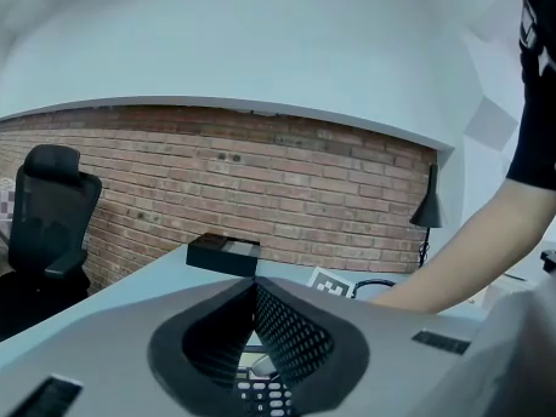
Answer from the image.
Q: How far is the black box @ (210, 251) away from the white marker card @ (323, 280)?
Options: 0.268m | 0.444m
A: 0.444m
